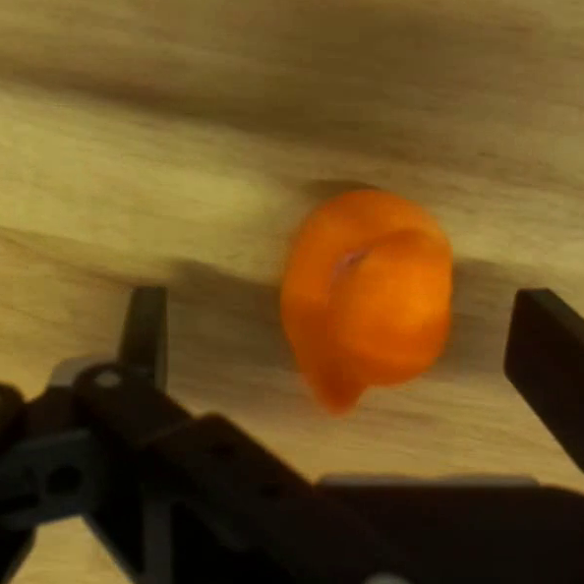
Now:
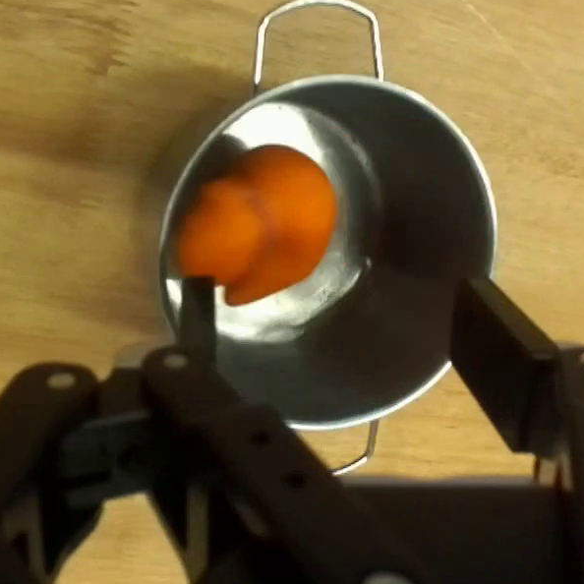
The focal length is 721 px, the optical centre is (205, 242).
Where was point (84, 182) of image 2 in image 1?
out of view
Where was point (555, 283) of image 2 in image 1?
out of view
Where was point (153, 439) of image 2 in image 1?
on the gripper
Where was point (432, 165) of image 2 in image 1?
out of view
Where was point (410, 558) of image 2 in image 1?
on the gripper
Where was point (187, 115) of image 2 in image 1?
out of view
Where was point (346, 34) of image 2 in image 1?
out of view
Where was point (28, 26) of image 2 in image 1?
out of view
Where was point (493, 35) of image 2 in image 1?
out of view
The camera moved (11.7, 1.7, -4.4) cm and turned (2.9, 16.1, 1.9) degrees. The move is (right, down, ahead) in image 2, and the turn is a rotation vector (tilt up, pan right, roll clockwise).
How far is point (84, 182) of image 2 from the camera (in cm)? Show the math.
In image 1: out of view, so can't triangulate
Estimated depth ≈ 24.1 cm
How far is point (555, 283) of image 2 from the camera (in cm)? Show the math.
In image 1: out of view, so can't triangulate
Estimated depth ≈ 28.5 cm
